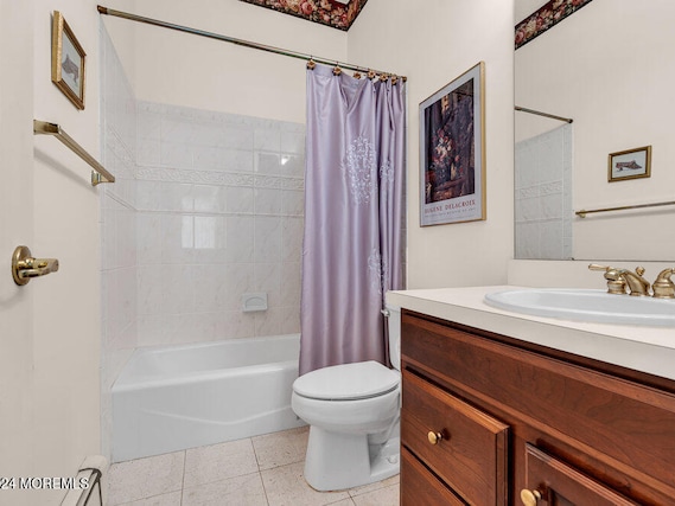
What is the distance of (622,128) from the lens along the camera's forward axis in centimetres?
93

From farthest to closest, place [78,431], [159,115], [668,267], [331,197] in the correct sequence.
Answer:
[159,115]
[331,197]
[78,431]
[668,267]

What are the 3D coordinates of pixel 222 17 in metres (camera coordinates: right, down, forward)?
(-0.77, -1.59, 2.32)

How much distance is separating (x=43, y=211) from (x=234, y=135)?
157 cm

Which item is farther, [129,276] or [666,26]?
[129,276]

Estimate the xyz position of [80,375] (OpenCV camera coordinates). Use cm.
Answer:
(-91, 43, 125)

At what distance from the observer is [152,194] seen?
7.25 ft

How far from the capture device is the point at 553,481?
0.50m

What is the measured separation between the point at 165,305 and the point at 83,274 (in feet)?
3.27

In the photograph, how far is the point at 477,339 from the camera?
2.15 feet

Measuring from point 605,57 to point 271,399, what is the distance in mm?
1980

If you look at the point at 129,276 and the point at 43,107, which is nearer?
the point at 43,107

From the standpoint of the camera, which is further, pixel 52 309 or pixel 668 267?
pixel 52 309

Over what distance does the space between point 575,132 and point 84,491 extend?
1.93m

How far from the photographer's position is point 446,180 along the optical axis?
5.25ft

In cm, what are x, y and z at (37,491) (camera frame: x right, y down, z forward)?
(-55, 43, 64)

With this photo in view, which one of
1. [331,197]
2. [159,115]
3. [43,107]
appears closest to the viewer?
[43,107]

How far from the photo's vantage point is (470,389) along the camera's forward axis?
0.67 m

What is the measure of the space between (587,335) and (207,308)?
2.24m

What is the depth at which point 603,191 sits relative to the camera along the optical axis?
0.97 meters

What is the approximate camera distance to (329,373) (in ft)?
5.04

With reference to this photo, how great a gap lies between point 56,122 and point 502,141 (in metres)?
1.53

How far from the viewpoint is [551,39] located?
113 cm
